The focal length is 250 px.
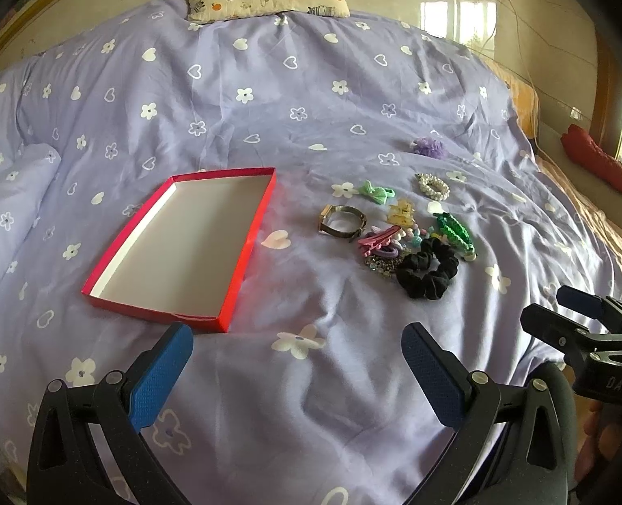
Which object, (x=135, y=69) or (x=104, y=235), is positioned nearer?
(x=104, y=235)

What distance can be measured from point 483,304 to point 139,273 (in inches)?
16.11

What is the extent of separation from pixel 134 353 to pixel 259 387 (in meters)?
0.15

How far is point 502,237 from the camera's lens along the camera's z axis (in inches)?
11.16

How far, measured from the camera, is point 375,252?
0.899 ft

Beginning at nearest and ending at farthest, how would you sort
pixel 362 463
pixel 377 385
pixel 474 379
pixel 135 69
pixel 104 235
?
pixel 474 379, pixel 362 463, pixel 377 385, pixel 104 235, pixel 135 69

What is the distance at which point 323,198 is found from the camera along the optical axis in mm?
368

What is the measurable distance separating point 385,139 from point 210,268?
0.47 metres

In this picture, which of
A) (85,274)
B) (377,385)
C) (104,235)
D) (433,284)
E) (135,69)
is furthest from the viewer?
(135,69)

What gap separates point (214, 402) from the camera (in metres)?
0.15

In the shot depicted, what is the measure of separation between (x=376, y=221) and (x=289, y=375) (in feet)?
0.77

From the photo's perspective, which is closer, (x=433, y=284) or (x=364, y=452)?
(x=364, y=452)

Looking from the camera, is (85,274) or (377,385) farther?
(85,274)

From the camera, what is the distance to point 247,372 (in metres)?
0.17

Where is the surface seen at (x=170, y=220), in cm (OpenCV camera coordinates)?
(-22.2, -5.1, 35.1)

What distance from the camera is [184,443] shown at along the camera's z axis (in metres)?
0.12

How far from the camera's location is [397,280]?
0.815ft

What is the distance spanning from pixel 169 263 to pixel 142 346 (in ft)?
0.40

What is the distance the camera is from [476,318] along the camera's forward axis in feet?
0.67

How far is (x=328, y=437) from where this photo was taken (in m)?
0.14

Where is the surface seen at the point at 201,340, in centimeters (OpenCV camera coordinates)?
(-9.5, 7.8, 19.5)

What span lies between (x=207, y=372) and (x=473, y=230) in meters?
0.37

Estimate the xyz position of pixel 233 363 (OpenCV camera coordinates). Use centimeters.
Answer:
(-5.9, 8.5, 17.2)
